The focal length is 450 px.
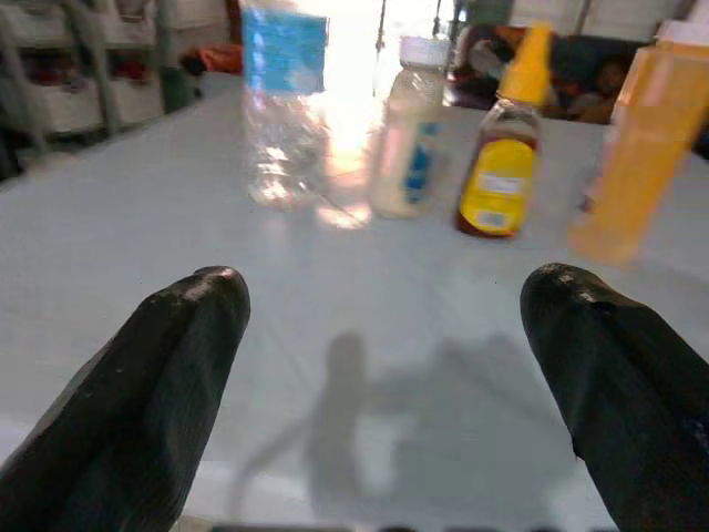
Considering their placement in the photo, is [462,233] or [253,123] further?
[462,233]

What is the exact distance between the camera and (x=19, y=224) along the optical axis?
31.2 cm

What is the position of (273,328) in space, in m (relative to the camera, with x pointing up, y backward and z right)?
(-0.035, -0.243, -0.046)

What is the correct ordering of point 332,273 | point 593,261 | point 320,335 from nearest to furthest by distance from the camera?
point 320,335
point 332,273
point 593,261

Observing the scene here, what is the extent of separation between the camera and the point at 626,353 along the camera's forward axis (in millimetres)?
67

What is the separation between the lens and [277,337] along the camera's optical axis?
23.7 cm

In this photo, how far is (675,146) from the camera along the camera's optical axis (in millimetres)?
290

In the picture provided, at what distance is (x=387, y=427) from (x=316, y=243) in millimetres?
164

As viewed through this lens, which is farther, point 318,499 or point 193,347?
point 318,499

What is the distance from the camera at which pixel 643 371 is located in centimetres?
6.4

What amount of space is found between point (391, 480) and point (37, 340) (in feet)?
0.592

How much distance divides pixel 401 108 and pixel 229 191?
6.66 inches

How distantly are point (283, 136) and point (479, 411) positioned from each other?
22.9 centimetres

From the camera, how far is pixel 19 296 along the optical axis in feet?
0.800

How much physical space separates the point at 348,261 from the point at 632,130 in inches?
8.42

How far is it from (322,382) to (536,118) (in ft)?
0.761

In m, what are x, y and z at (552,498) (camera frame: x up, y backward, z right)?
(-0.092, -0.176, 0.076)

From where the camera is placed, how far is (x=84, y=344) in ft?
0.717

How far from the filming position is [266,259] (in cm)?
30.2

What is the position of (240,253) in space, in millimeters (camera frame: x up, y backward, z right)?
(8, -306, -80)

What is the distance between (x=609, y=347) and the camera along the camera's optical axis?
0.231ft

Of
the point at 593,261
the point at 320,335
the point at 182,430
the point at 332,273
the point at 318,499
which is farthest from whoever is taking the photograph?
the point at 593,261

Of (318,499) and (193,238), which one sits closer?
(318,499)
